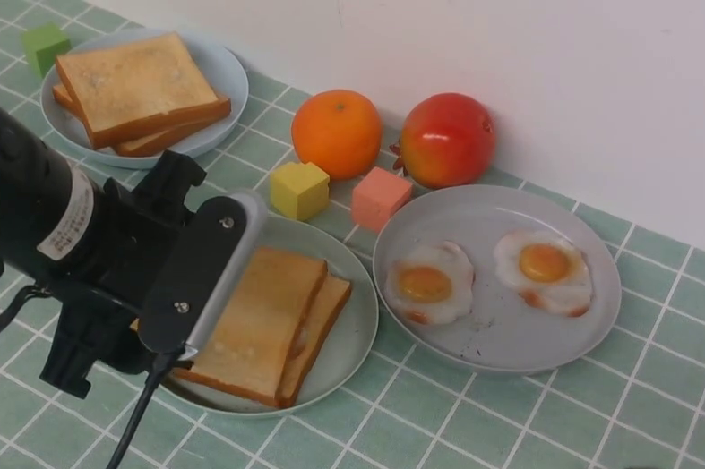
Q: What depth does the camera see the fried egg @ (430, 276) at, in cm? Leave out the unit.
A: 62.5
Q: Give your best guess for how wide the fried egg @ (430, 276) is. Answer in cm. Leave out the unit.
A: 7.1
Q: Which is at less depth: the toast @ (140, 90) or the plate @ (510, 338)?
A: plate
